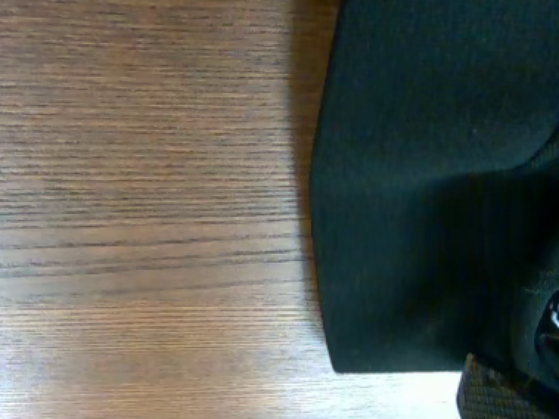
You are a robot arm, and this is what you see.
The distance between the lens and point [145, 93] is 12 centimeters.
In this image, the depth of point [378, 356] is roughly 19 centimeters.
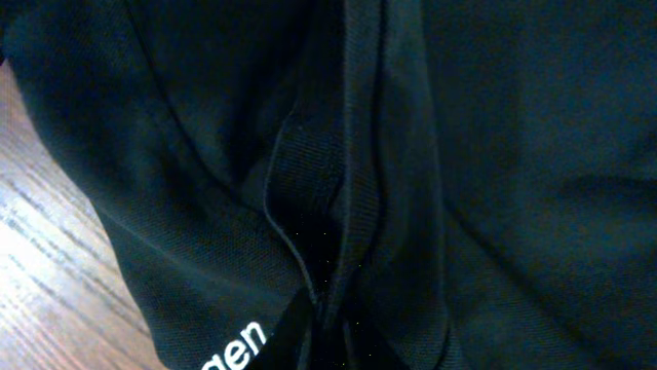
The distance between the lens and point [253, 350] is 12 centimeters.
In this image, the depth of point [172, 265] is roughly 13 centimeters.
